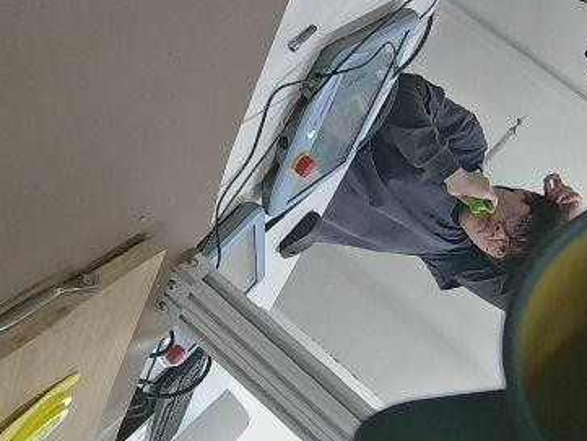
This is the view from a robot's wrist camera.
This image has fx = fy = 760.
Query: Let me check the distance from point column 451, row 168 to point column 210, row 155.
1) 2368 millimeters 2) 1158 millimeters 3) 9903 millimeters 4) 4842 millimeters
Result: 2)
Query: Which is closer to where the photo was taken from, point column 210, row 155 or point column 394, row 140?
1) point column 394, row 140 2) point column 210, row 155
Result: 2)
Query: Measure the straight-line distance from point column 556, row 277 to point column 394, row 140.
1) 562 millimeters 2) 926 millimeters 3) 2511 millimeters 4) 1525 millimeters
Result: 4)
Query: What's the z-distance of point column 399, row 420 from the camera?
1) 64 millimeters 2) 120 millimeters
Result: 2)
Query: distance camera point column 337, row 74
1) 1511 millimeters 2) 325 millimeters 3) 543 millimeters 4) 906 millimeters
Result: 4)
Query: Depth estimate for point column 451, row 168, please.
1) 1634 millimeters 2) 2901 millimeters
Result: 1)
